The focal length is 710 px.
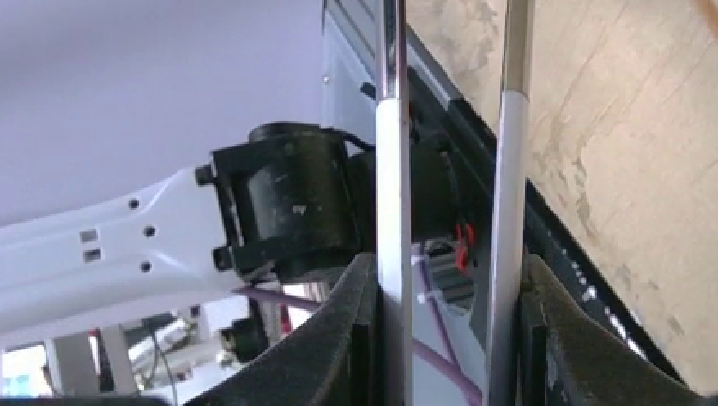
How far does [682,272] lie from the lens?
0.272 m

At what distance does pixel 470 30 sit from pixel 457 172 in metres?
0.088

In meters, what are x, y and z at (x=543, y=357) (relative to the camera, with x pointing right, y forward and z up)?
(0.024, 0.091, -0.020)

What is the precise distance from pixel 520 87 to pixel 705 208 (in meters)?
0.165

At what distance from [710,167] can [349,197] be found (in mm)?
209

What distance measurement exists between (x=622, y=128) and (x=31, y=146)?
563mm

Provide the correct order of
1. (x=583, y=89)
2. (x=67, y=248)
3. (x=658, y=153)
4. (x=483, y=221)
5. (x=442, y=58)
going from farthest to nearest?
(x=442, y=58) → (x=483, y=221) → (x=67, y=248) → (x=583, y=89) → (x=658, y=153)

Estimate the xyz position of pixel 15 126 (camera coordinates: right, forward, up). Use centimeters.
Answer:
(-29.8, 66.4, 6.7)

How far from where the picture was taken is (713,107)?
0.786 ft

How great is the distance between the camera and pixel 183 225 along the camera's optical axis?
1.266ft

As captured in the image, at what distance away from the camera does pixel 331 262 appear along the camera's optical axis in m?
0.389

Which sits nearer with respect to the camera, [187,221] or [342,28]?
[187,221]

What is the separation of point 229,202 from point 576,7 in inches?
8.04

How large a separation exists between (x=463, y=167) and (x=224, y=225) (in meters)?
0.146

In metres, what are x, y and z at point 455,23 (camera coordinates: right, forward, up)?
(0.060, 0.431, 0.111)

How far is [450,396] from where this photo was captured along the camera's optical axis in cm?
51.4

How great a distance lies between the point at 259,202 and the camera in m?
0.388

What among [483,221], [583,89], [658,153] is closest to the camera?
[658,153]

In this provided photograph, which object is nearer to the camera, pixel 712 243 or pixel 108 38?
pixel 712 243

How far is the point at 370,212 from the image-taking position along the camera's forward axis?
1.361 ft

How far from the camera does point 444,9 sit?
0.445 m

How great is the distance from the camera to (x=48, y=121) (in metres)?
0.670

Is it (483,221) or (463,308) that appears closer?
(483,221)
